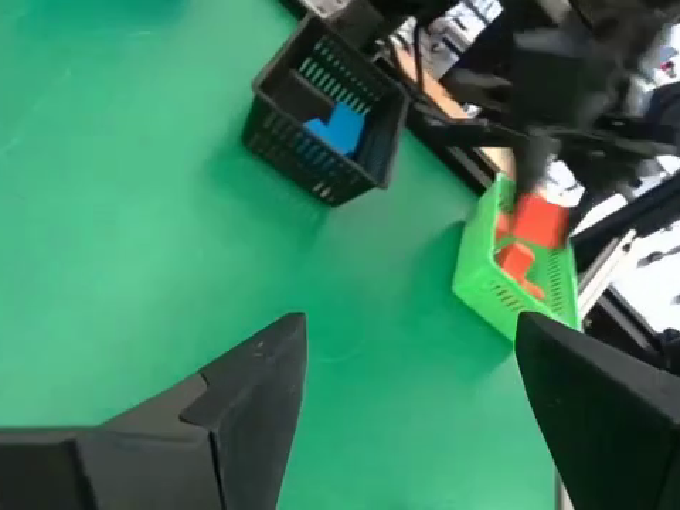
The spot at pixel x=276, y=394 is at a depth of 0.082 m.
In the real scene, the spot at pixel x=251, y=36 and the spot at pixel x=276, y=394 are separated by 0.411 m, point to point.
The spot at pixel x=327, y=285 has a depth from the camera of 0.319 m.
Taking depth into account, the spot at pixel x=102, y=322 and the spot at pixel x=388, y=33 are 0.406 m apart.
